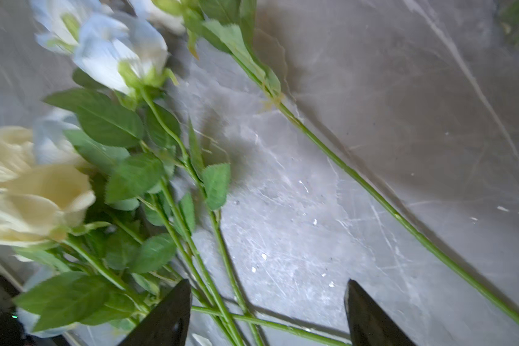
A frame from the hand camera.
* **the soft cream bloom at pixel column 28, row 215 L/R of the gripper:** Left
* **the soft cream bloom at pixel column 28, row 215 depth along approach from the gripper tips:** 0.07 metres
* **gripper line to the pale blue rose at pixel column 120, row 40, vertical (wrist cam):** Up: 0.10 metres
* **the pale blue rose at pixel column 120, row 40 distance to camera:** 0.17 metres
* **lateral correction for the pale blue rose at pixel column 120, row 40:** Left
